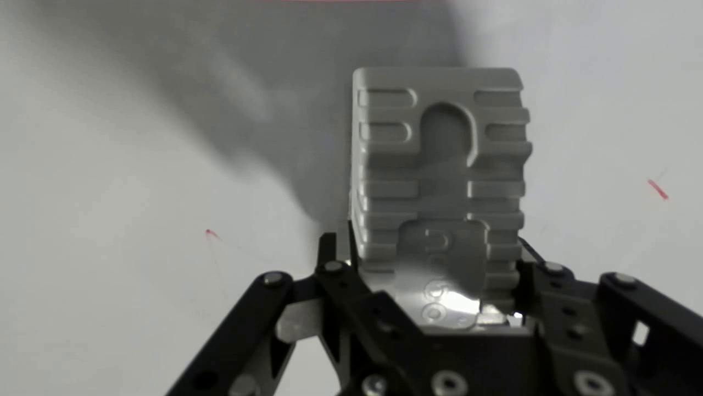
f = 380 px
Tell me how far into the scene the spot at pixel column 431, row 260 sits, measured from the camera. Answer: 126 millimetres
How far away from the viewer does the spot at pixel column 89, row 202 sit? Answer: 167 millimetres
What is the true 3D distance from the grey ribbed whiteboard eraser located at column 439, row 165 to the spot at pixel column 515, row 119? Answer: 27 millimetres
From where this photo was taken, how far away is the grey ribbed whiteboard eraser located at column 439, row 165? Answer: 122 millimetres
Guess how far the spot at pixel column 539, row 281 is from the lens. Answer: 118 millimetres
